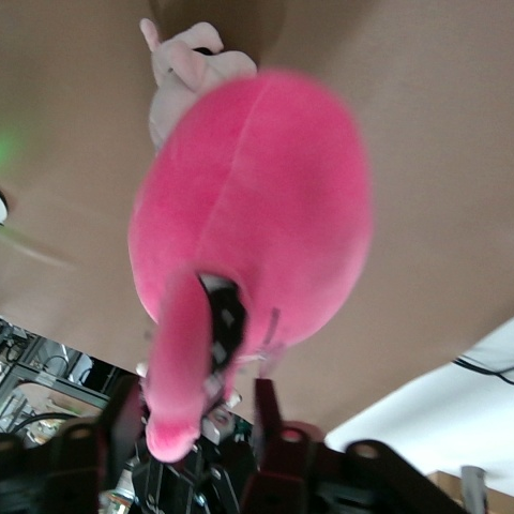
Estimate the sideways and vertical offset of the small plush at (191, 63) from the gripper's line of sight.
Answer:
In the wrist camera view, aligning the jaws with the small plush at (191, 63) takes a move of 23 mm to the left and 251 mm up.
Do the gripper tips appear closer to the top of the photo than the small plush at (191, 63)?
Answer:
No.
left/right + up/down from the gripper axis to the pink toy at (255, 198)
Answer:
The sideways and vertical offset from the gripper's axis to the pink toy at (255, 198) is 29 mm to the right and 91 mm up.
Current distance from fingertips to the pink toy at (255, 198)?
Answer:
Measured at the fingertips, my distance to the pink toy at (255, 198) is 122 mm.
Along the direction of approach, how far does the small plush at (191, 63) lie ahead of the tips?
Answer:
The fingertips would draw level with the small plush at (191, 63) after a forward move of 307 mm.
